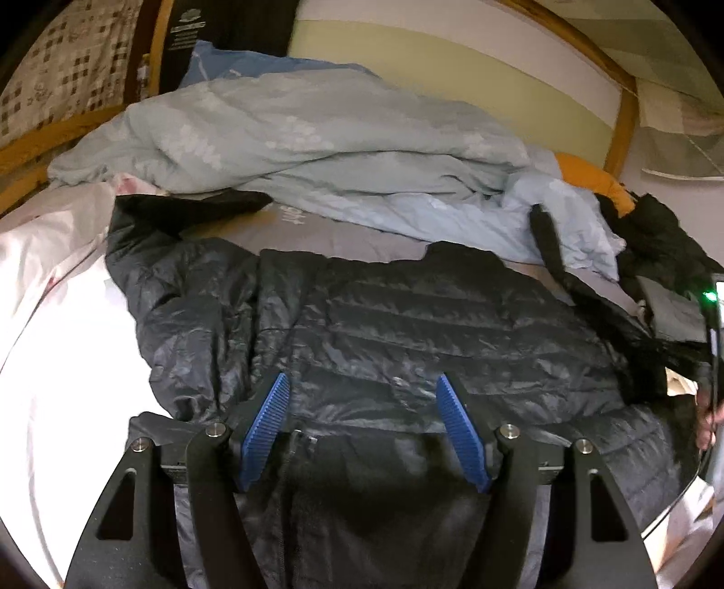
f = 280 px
Input: Can you estimate how far the black quilted puffer jacket at x=407, y=325 is from the rumpled pale green duvet at x=293, y=131? Roughly is fine.
Output: Around 42 centimetres.
Input: Can you estimate how far the spot at x=571, y=210 is from the spot at x=293, y=236? Roughly is fine.
Output: Around 64 centimetres.
Input: Can you estimate how far the spot at x=527, y=420 is from the spot at x=305, y=284? Roughly is fine.
Output: Around 23 centimetres.
Input: Can you estimate how far the spot at x=514, y=253 is from the spot at x=306, y=275? Roughly is fine.
Output: Around 40 centimetres.
Input: Is the spot at x=293, y=236 less than 70 centimetres from the camera? Answer yes or no.
Output: Yes.
Input: What's the camera depth reading for the rumpled pale green duvet at x=293, y=131? Roughly is fine.
Output: Around 44 centimetres.
